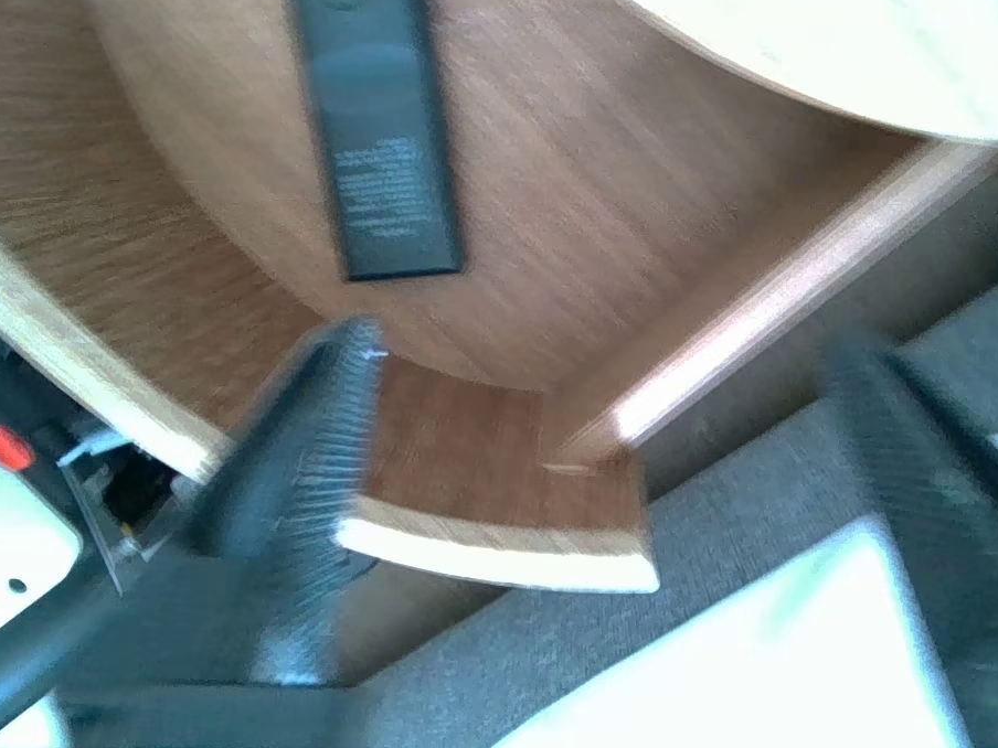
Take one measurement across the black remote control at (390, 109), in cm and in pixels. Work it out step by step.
True span ≈ 4.7 cm
Opposite edges: (317, 122), (440, 101)
Span in the image = √((440 - 317)² + (122 - 101)²) = 125 px
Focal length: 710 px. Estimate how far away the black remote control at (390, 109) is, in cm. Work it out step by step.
Depth = focal length × true span / span in the image = 710 × 4.7 / 125 = 26.7 cm
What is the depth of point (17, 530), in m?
0.292
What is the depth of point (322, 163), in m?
0.269
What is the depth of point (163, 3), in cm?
27.2
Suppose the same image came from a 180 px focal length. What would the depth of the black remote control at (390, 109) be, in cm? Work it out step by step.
Depth = focal length × true span / span in the image = 180 × 4.7 / 125 = 6.8 cm
